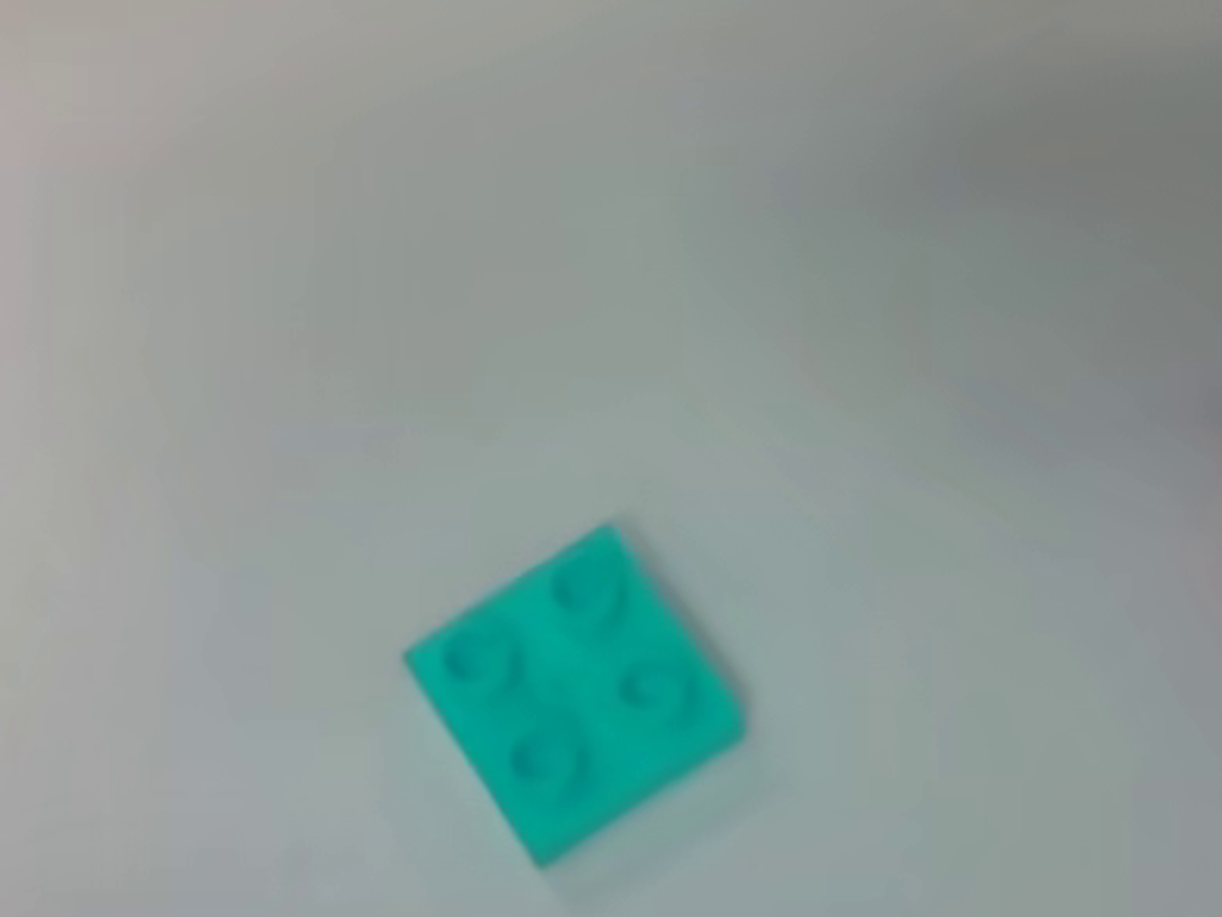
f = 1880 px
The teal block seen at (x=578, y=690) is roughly 3.1cm across.
